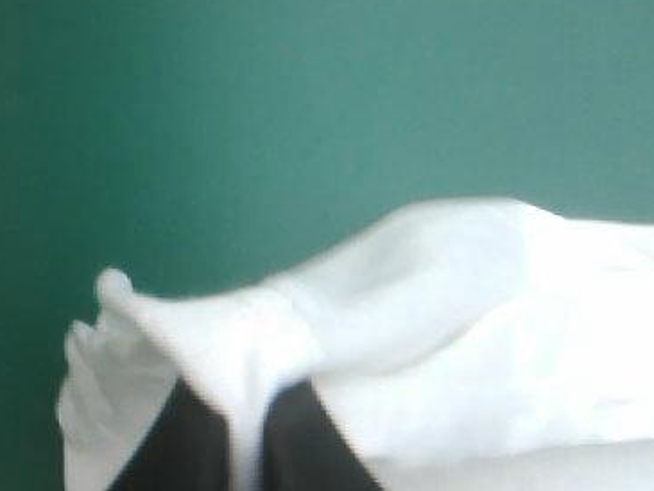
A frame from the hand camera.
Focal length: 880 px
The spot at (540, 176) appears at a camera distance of 0.295 metres.
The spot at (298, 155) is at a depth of 0.297 metres.
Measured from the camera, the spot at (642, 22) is 0.304 metres away.
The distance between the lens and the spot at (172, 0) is 0.306 metres.
